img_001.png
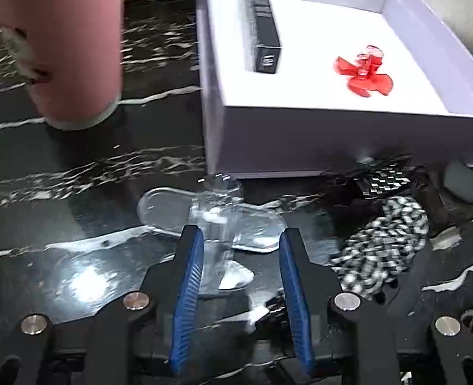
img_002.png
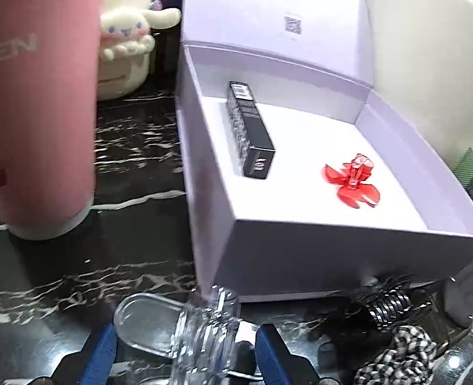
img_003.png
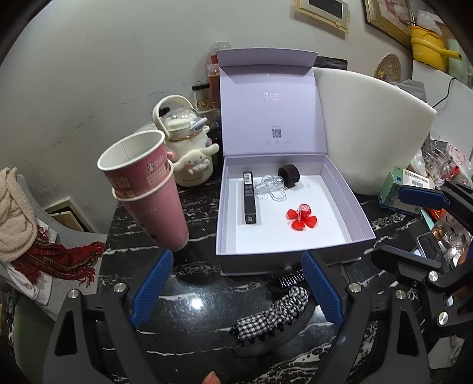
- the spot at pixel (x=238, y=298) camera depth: 22 centimeters
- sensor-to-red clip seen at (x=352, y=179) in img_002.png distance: 22 centimeters
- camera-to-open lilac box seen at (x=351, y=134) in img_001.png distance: 18 centimeters
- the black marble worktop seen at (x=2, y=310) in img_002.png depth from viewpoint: 10 centimeters
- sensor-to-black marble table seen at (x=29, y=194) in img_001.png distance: 17 centimeters
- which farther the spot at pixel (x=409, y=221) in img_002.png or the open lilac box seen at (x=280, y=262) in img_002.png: the spot at pixel (x=409, y=221) in img_002.png
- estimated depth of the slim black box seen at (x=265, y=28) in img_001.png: 24 centimeters
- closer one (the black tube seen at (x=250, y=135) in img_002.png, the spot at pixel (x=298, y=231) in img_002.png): the spot at pixel (x=298, y=231) in img_002.png
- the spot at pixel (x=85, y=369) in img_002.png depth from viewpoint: 7 centimeters
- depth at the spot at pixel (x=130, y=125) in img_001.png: 21 centimeters
